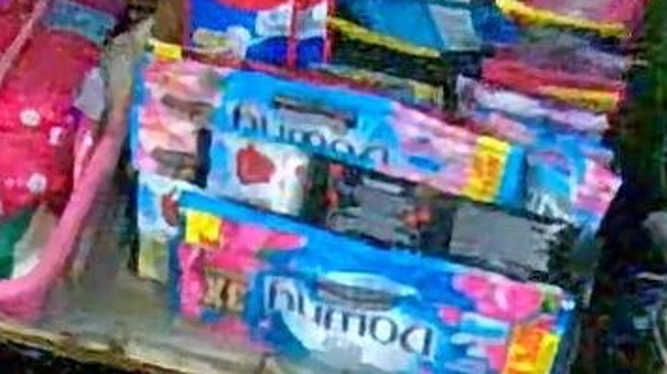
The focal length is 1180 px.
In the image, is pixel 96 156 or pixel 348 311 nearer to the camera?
pixel 348 311

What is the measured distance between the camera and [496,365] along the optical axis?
0.685 metres

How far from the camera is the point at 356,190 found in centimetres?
71.2

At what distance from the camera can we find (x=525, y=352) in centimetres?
68.1

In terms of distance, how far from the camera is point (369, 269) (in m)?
0.684

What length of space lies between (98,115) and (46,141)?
39mm

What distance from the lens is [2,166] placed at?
2.519 ft

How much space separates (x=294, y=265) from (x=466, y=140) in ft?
0.410

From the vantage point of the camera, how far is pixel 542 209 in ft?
2.273

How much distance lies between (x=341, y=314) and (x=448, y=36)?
0.176 metres

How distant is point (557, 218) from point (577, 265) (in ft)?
0.099

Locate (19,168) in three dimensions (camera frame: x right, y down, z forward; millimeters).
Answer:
(-205, -12, 771)

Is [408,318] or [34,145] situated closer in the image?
[408,318]

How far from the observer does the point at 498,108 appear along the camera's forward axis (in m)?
0.656

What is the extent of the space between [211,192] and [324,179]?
2.87 inches

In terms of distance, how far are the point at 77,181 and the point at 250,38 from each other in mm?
146

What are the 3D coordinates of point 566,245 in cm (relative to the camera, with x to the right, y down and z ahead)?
(13.7, 3.4, 69.2)

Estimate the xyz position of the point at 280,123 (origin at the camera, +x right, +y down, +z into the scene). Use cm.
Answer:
(-3.2, -3.9, 71.5)

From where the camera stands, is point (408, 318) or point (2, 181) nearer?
point (408, 318)

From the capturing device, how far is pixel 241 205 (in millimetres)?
716

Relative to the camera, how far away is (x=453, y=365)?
0.696 metres
